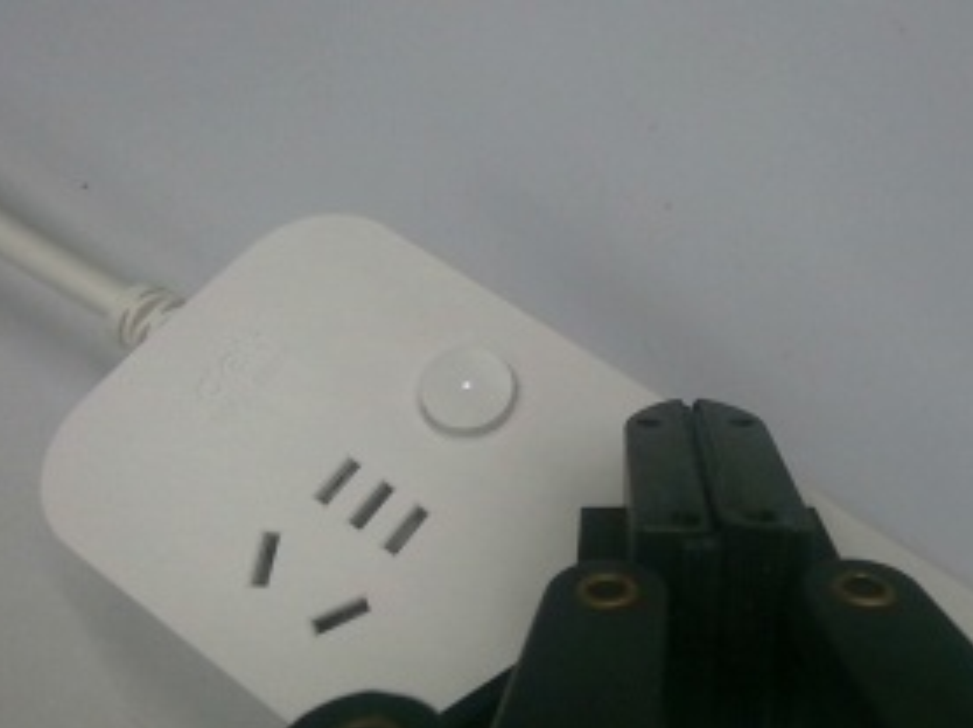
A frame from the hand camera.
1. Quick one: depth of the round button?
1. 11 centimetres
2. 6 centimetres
1
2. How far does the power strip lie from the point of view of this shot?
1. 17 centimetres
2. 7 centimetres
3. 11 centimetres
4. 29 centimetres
3
